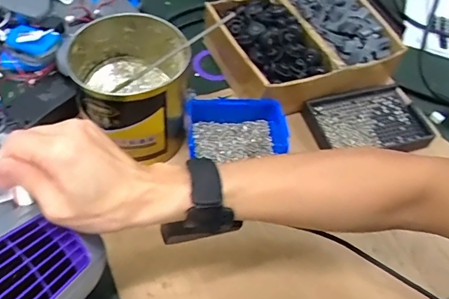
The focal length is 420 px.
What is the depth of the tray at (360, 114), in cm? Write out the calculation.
Edge pixels: (313, 137), (424, 116)
Actual size: about 14.6 cm
Size in pixels = sqrt((424 - 313)^2 + (137 - 116)^2) = 113 px
Depth = focal length * actual size / size in pixels = 420 * 14.6 / 113 = 54.3 cm
